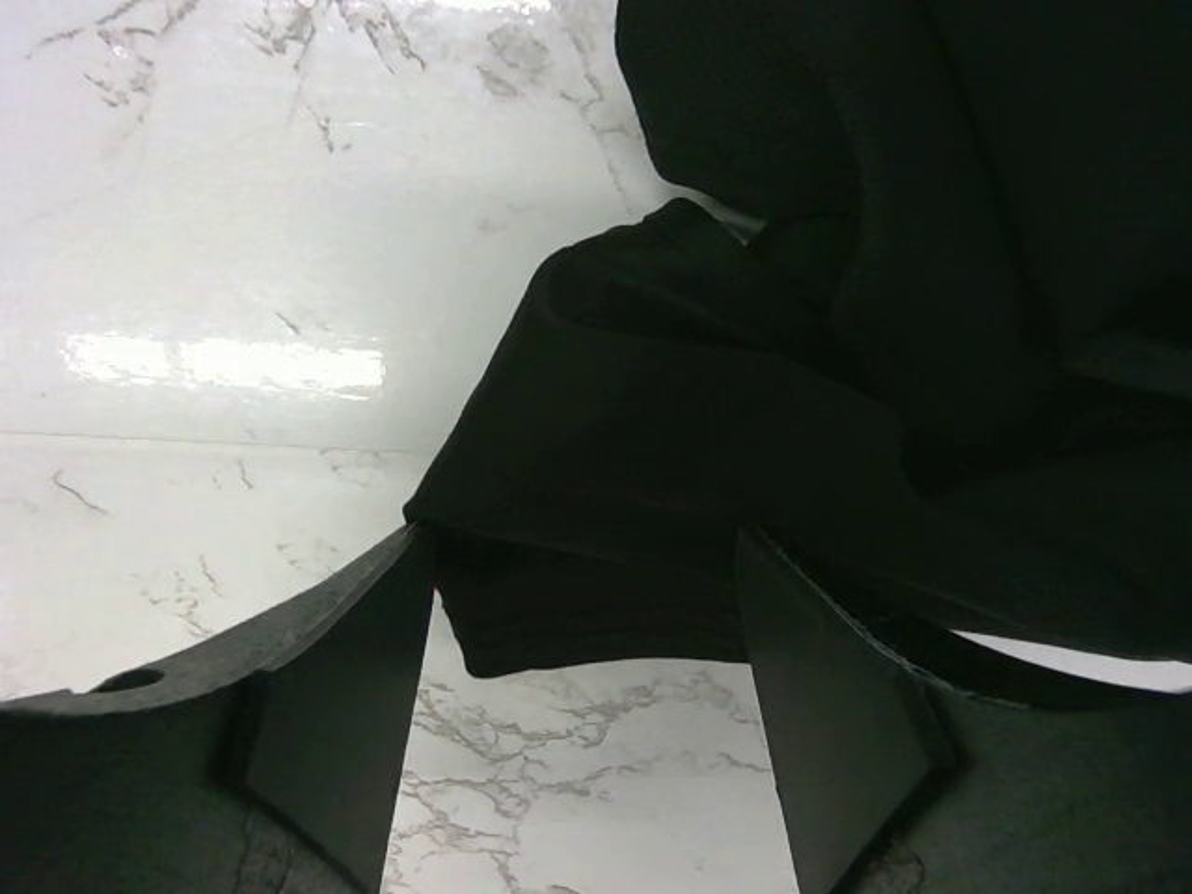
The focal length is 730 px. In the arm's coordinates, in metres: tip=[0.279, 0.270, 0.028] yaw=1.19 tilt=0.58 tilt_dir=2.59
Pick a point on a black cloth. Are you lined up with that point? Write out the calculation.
Black cloth: pixel (928, 382)
Spot straight below the gripper: (583, 550)
Error right in the image ≈ 0.056 m
Error up in the image ≈ 0.037 m
Image right, in the arm's axes = (cos(yaw), sin(yaw)) = (cos(1.19), sin(1.19)) = (0.372, 0.928)
Image up, in the arm's axes = (-sin(yaw), cos(yaw)) = (-0.928, 0.372)
Move = error right * image right + error up * image up = 0.056 * (0.372, 0.928) + 0.037 * (-0.928, 0.372) = (-0.014, 0.066) m
Goal = tip + move = (0.279, 0.270) + (-0.014, 0.066) = (0.265, 0.336) m
Distance to move = sqrt((-0.014)^2 + 0.066^2) = 0.067 m
Lined up (within 0.02 m)? 0.067 >= 0.02, so no
